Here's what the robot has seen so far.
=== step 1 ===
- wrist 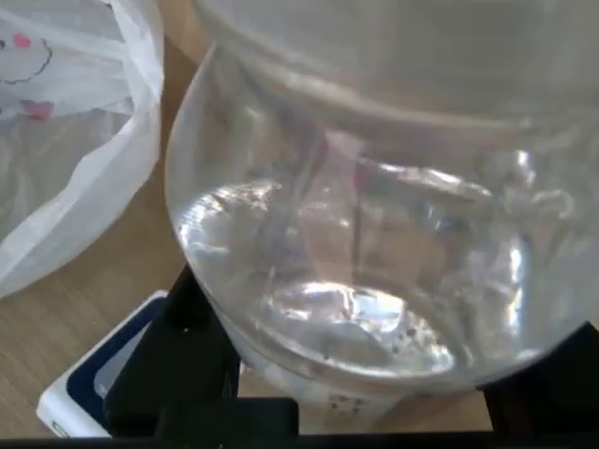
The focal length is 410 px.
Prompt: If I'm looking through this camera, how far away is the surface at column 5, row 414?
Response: approximately 11.6 in

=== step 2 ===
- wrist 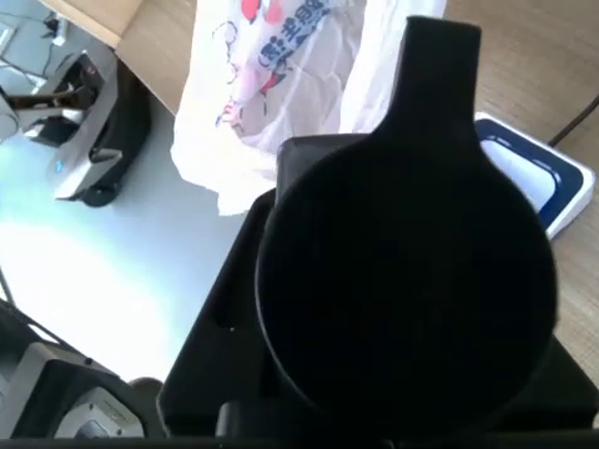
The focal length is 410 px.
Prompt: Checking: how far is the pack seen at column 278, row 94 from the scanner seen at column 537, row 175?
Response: approximately 11.9 in

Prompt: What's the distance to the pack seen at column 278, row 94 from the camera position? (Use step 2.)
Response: approximately 18.7 in

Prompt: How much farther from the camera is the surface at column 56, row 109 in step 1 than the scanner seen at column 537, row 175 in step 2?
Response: 6.5 in

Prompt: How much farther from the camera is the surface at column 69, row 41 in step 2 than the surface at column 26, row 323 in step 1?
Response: 68.3 in

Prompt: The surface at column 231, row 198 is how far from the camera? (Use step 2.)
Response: approximately 14.5 in

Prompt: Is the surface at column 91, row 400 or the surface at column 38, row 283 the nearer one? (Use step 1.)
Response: the surface at column 91, row 400

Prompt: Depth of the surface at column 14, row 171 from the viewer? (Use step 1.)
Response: approximately 14.7 in

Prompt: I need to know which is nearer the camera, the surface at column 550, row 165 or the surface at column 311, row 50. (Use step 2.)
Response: the surface at column 550, row 165

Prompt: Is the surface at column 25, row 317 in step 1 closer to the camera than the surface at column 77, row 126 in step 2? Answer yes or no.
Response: yes

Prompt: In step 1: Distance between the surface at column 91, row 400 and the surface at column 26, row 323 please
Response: approximately 4.2 in

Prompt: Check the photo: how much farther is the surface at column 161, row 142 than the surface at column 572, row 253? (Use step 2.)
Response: approximately 51.5 in

